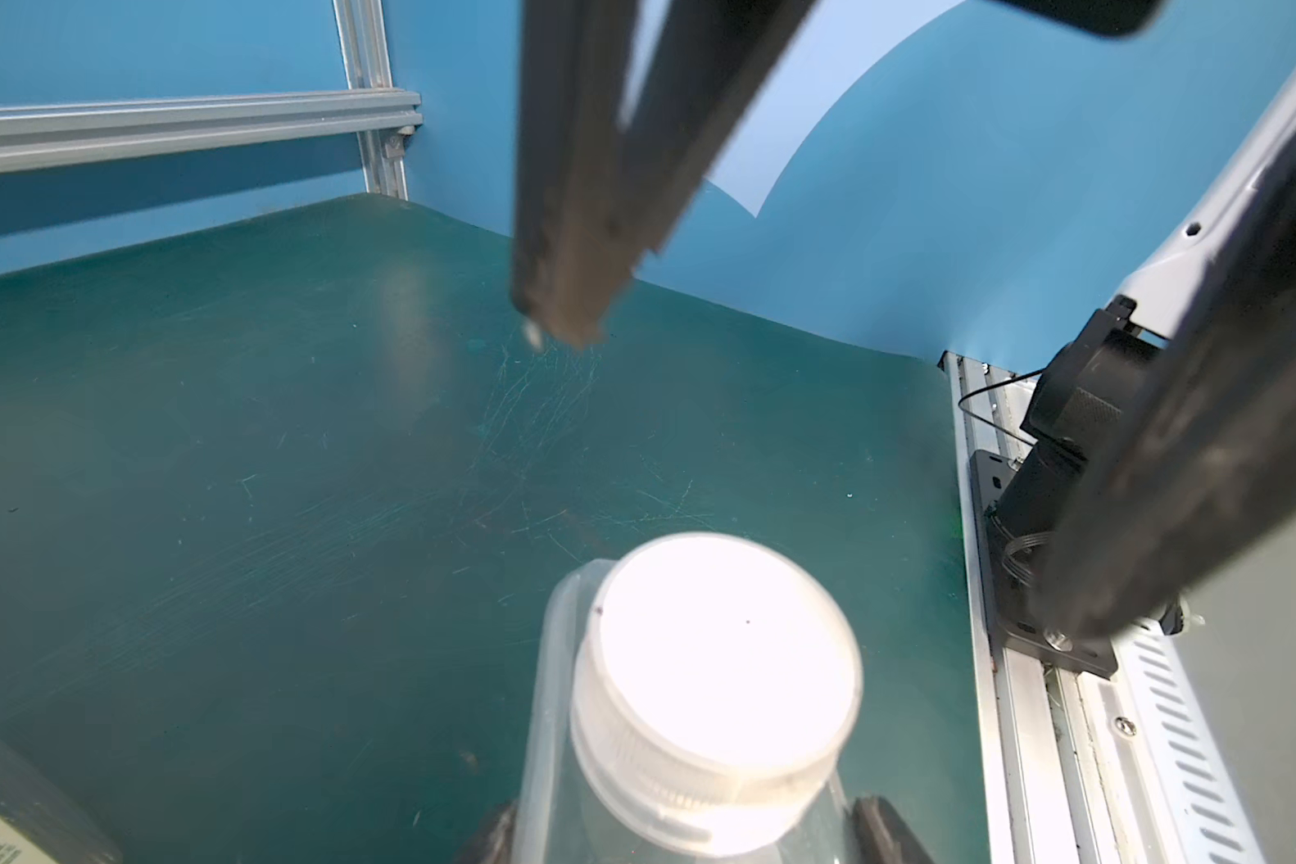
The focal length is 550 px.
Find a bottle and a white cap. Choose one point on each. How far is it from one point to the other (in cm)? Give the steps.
Bottle: at (684, 829), depth ≈ 7.4 cm
White cap: at (717, 678), depth ≈ 7.6 cm
Difference in the image plane ≈ 1.9 cm
Depth difference = 7.6 - 7.4 = 0.2 cm
Total distance = sqrt(difference in the image plane^2 + depth difference^2) = sqrt(1.9^2 + 0.2^2) = 1.9 cm
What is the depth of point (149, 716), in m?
0.201
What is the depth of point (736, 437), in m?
0.399
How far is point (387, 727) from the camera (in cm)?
21.4
